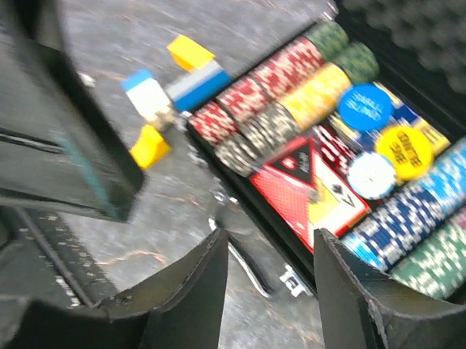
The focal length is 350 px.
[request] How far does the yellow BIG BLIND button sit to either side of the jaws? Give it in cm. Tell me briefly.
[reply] Estimate: 11.7 centimetres right.
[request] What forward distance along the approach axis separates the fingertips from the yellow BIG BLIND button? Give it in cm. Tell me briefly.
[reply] Roughly 15.3 centimetres ahead of the tips.
